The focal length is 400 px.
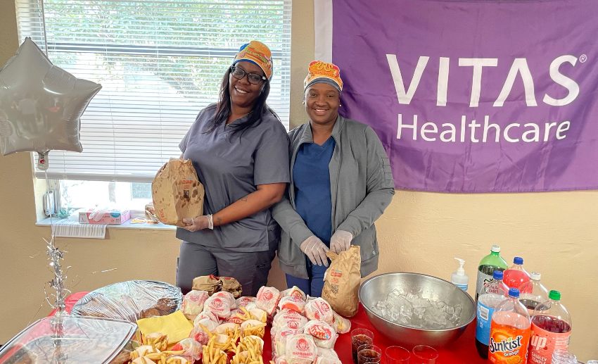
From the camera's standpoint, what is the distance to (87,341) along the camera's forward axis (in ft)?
3.60

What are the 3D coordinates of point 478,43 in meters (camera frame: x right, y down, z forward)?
(0.93, -0.72, 2.06)

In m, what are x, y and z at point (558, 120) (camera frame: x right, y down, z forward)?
(1.41, -0.33, 2.14)

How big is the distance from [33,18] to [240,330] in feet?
7.09

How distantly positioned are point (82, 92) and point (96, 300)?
712 mm

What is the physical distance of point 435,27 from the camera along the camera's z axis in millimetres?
2053

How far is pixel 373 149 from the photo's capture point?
1834 mm

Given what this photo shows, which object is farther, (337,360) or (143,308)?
(143,308)

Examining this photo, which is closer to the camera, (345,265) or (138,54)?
(345,265)

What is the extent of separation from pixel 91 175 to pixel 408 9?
2040mm

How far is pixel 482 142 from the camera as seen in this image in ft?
7.12

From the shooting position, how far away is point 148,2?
2172 millimetres

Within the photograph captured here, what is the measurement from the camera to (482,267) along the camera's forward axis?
1.42 m

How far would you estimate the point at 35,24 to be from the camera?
2219 mm

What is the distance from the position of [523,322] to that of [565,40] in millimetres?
1682

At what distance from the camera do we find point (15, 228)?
2414mm

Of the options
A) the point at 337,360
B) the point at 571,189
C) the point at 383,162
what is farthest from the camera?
the point at 571,189

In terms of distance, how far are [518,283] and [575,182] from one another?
1.33 metres

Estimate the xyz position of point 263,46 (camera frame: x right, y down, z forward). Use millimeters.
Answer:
(-162, -619, 1802)

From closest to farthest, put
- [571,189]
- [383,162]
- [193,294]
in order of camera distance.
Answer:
[193,294], [383,162], [571,189]

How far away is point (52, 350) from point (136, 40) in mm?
1726

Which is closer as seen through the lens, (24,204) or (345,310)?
(345,310)

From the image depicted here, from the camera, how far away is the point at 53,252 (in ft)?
3.78
